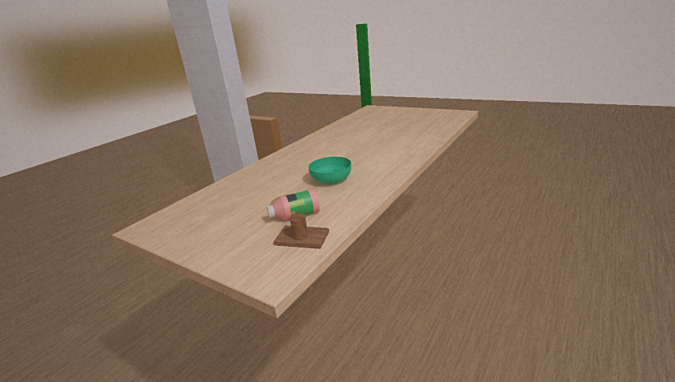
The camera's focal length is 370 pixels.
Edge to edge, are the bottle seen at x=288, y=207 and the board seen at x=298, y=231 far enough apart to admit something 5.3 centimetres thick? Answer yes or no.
no
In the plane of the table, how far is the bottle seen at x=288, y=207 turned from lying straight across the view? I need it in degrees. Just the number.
20
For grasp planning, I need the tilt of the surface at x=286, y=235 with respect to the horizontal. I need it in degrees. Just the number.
0
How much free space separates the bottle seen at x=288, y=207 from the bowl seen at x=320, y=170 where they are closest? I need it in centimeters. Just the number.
9.6
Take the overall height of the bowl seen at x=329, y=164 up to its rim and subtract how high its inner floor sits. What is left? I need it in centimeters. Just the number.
4.9
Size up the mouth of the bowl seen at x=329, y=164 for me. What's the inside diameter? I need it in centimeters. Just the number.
12.4
